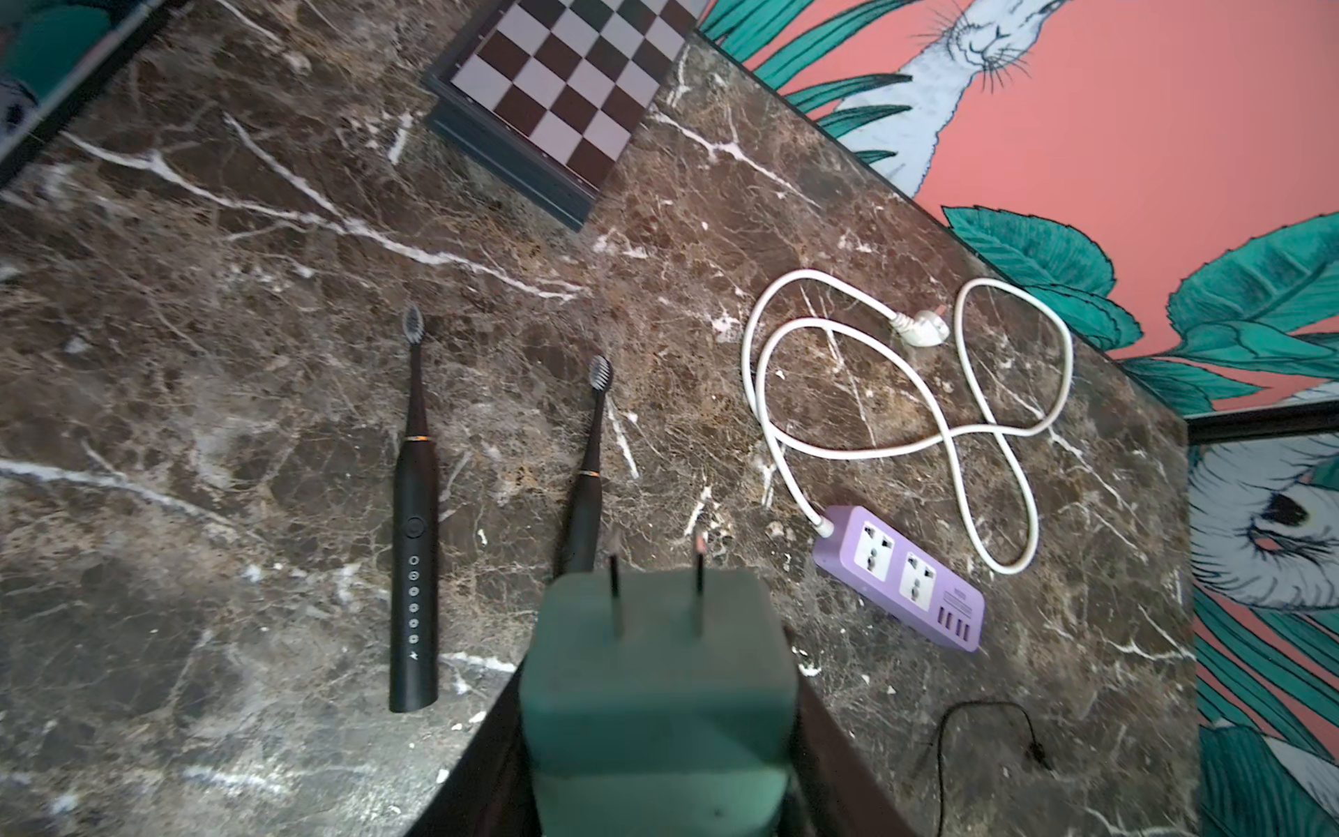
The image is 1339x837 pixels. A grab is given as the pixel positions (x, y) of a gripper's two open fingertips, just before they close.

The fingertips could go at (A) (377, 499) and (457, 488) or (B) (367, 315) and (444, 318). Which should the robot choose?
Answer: A

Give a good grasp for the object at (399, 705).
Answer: [[375, 499], [459, 494]]

